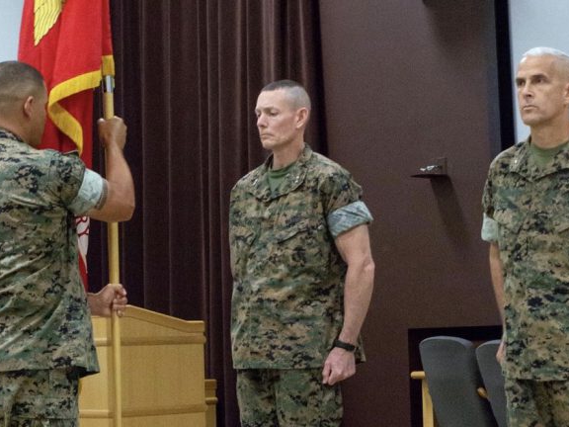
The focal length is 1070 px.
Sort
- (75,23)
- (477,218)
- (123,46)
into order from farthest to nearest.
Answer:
(123,46)
(477,218)
(75,23)

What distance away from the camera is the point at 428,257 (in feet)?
17.1

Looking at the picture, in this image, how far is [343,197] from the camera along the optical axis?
131 inches

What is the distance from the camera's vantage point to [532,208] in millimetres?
2890

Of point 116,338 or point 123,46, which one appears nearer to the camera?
point 116,338

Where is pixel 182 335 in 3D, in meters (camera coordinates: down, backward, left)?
(0.57, -5.03, 0.48)

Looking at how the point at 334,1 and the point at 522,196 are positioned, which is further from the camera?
the point at 334,1

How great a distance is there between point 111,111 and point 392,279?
204 cm

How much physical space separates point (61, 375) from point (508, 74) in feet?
9.52

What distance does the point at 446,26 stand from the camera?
5.20 meters

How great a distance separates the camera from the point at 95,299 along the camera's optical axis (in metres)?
3.63

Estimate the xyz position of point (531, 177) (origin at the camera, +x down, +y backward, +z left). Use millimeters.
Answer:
(-99, -2915, -679)

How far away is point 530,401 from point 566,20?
2481 millimetres

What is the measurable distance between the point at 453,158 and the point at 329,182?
192cm

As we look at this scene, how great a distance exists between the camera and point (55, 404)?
9.07 feet

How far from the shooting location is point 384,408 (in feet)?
17.5

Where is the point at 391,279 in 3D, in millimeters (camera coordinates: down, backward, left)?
(330, -5350, -539)

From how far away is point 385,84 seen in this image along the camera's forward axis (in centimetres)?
545

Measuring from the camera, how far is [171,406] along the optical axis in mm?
4909

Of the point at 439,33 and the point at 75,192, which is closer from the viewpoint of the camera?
the point at 75,192

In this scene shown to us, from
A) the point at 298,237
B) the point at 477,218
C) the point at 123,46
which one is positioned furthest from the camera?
the point at 123,46

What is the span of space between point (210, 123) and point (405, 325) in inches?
68.2

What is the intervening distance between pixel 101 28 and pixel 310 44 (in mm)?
1810
